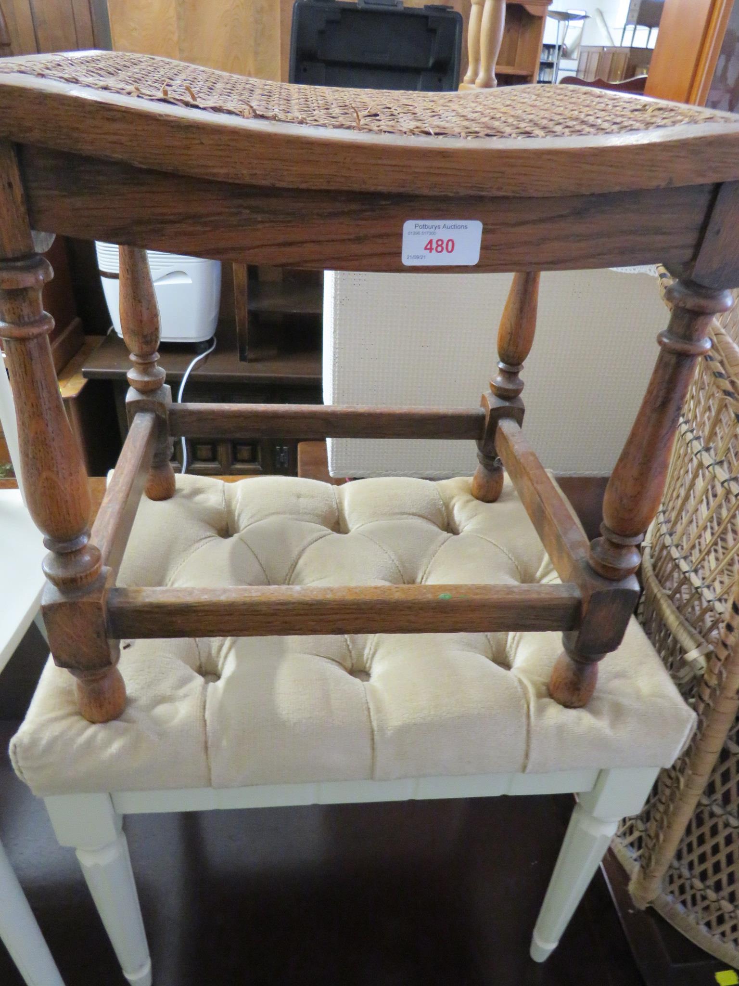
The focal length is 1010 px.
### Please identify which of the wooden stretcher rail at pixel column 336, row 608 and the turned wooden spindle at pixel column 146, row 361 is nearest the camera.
the wooden stretcher rail

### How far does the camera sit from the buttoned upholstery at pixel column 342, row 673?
approximately 832 millimetres

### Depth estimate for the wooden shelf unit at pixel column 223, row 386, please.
approximately 1851 millimetres

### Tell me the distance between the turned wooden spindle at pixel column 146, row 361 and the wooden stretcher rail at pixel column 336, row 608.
approximately 363 millimetres

